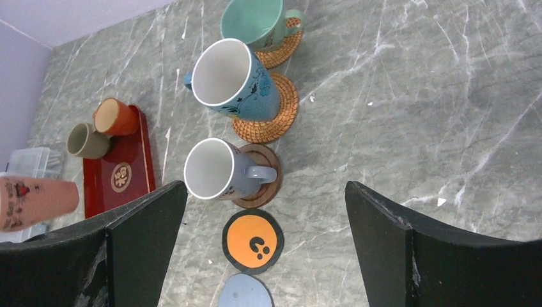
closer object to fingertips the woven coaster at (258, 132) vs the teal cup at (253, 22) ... the woven coaster
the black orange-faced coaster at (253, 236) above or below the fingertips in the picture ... below
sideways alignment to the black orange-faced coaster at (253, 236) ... left 2.4 cm
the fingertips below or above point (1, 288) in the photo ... above
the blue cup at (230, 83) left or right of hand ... left
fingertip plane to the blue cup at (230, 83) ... 21.4 cm
